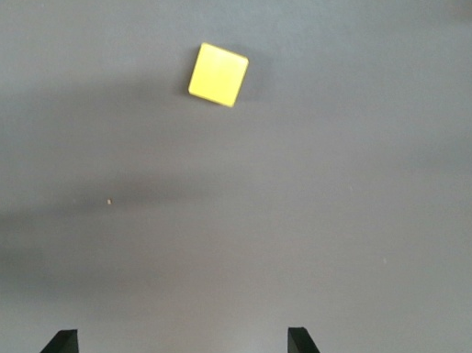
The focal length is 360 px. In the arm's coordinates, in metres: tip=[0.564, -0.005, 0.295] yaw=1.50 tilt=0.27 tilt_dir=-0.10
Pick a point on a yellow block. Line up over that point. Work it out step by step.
Yellow block: pixel (219, 69)
Going straight down, the gripper lands at: (197, 162)
Error right in the image: about 0.025 m
Error up in the image: about 0.109 m
Image right, in the arm's axes = (cos(yaw), sin(yaw)) = (cos(1.50), sin(1.50)) = (0.071, 0.997)
Image up, in the arm's axes = (-sin(yaw), cos(yaw)) = (-0.997, 0.071)
Move = error right * image right + error up * image up = 0.025 * (0.071, 0.997) + 0.109 * (-0.997, 0.071) = (-0.107, 0.033) m
Target = tip + move = (0.564, -0.005) + (-0.107, 0.033) = (0.457, 0.028) m
Distance to move = sqrt((-0.107)^2 + 0.033^2) = 0.112 m
Lined up to begin with (within 0.02 m)? 0.112 >= 0.02, so no
